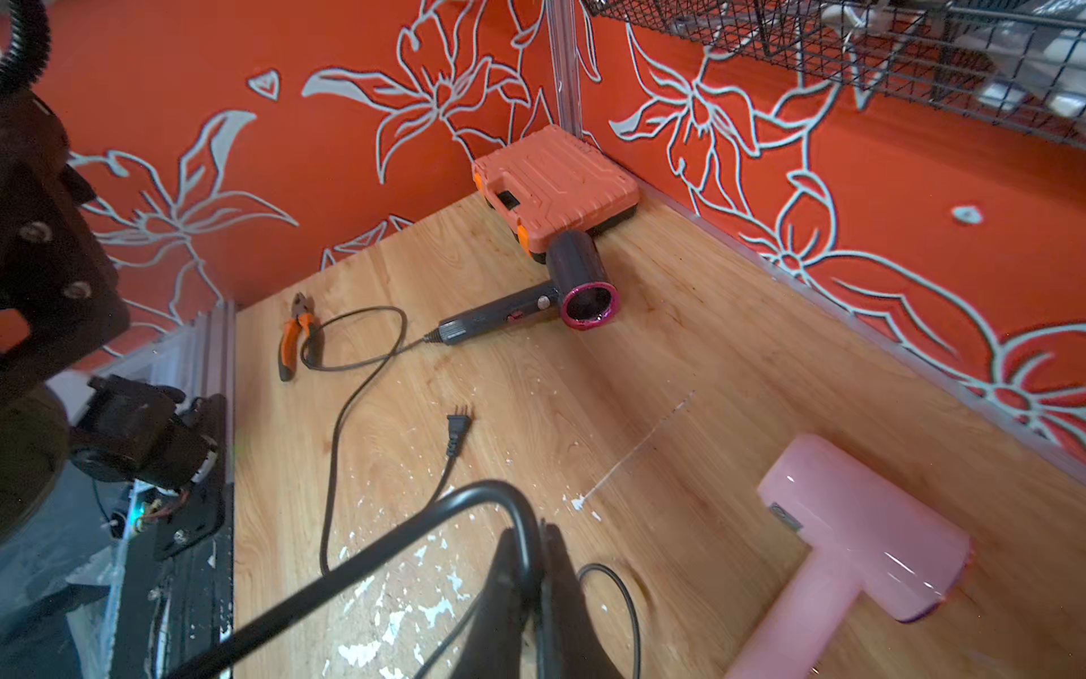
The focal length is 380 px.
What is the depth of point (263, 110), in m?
0.56
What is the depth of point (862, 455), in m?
0.36
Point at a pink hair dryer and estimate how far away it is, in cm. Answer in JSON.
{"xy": [891, 550], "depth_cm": 26.1}
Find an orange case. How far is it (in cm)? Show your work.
Position in the image: (548, 180)
Endpoints: (500, 214), (609, 160)
Apparent size = √((609 - 500)² + (214 - 160)²) = 122 px
Actual size ≈ 19.6 cm
Distance = focal length × actual size / apparent size = 380 × 19.6 / 122 = 61.0 cm
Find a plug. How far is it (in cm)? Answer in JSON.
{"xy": [461, 418], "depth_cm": 44.4}
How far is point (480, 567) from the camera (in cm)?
36.2
